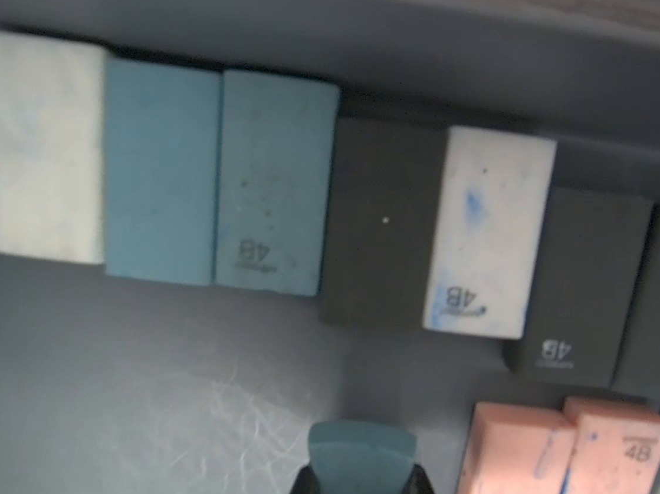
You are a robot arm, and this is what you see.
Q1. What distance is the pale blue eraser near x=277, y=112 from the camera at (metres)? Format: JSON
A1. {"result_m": 0.084}

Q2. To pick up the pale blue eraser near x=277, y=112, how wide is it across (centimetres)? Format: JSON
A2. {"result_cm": 2.4}

